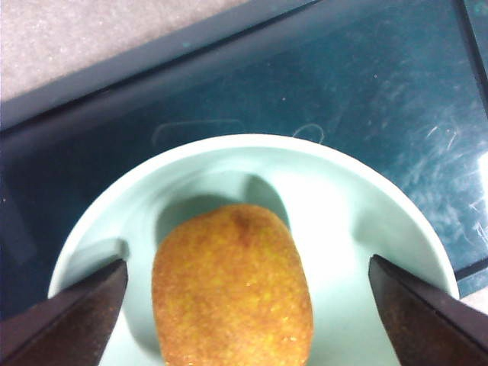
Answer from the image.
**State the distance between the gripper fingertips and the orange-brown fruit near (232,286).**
That's about 1.6 centimetres.

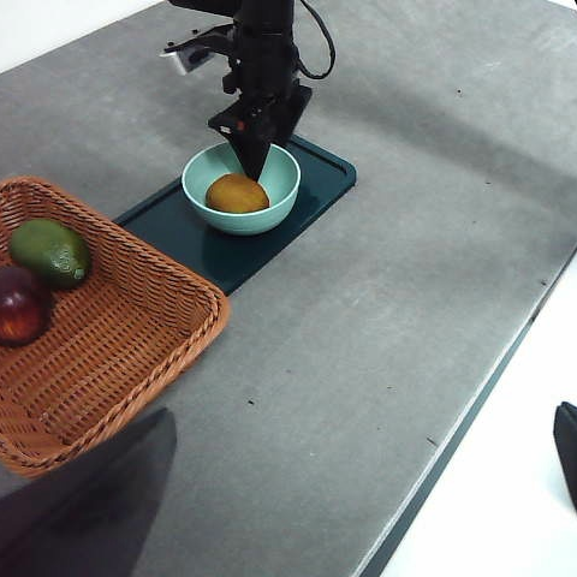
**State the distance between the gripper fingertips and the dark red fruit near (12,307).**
That's about 44.0 centimetres.

